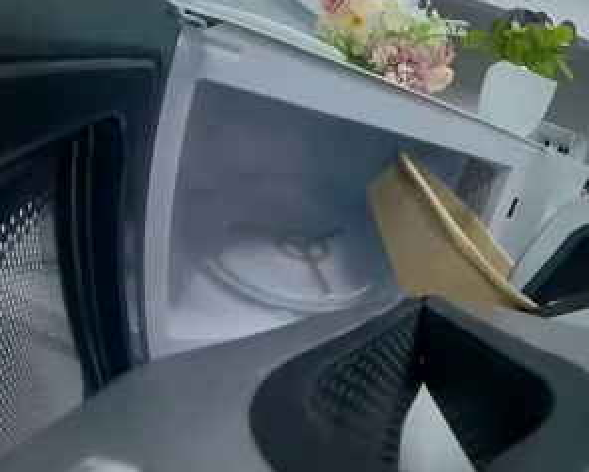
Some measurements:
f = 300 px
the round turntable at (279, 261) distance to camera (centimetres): 34
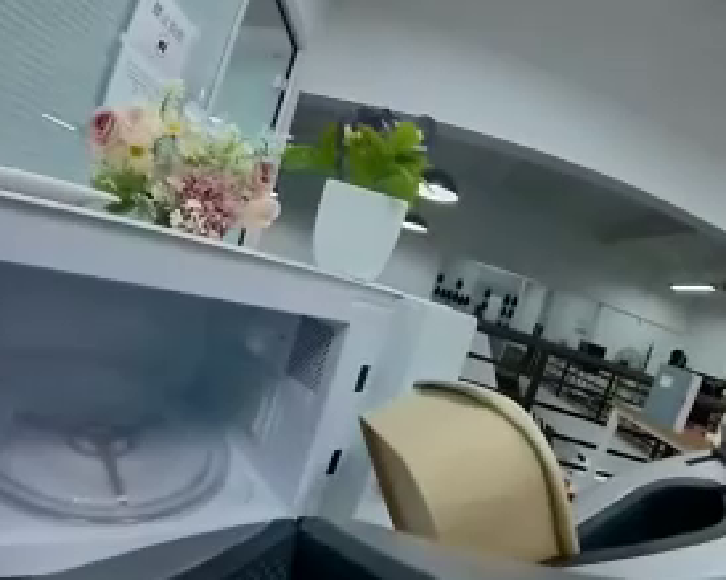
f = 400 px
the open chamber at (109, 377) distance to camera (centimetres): 38
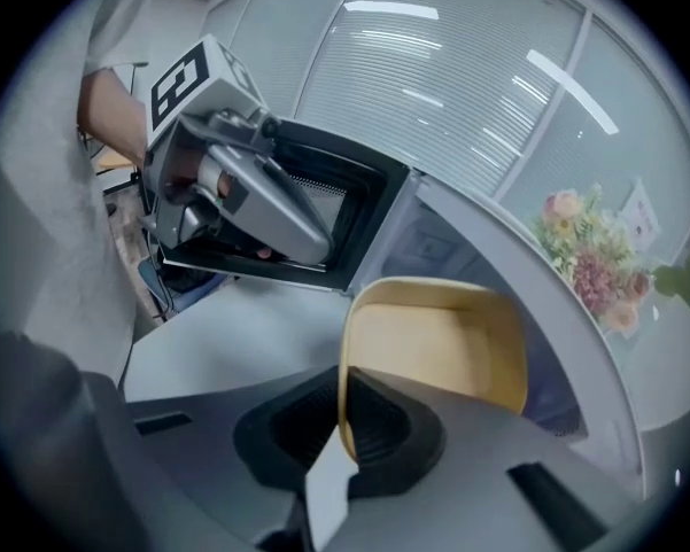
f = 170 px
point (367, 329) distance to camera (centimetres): 14
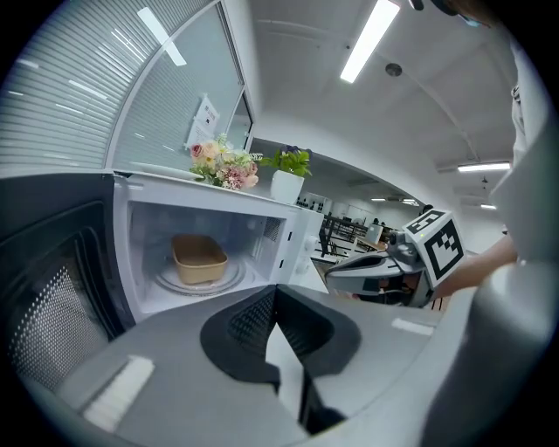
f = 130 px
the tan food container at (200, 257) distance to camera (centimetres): 32
